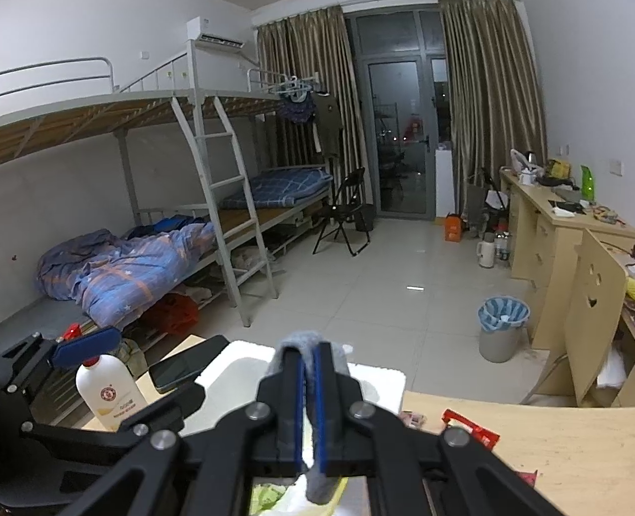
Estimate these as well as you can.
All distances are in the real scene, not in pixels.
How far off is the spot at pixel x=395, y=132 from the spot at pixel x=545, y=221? Approximately 245.2 centimetres.
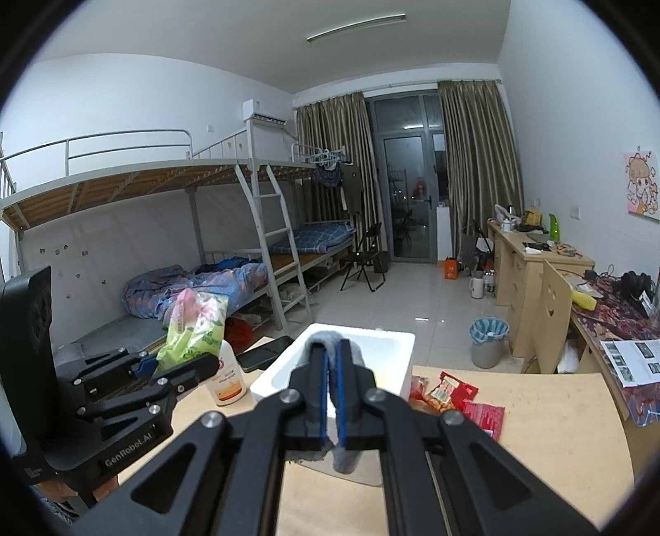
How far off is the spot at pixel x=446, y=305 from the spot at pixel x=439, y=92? Approximately 291.4 centimetres.
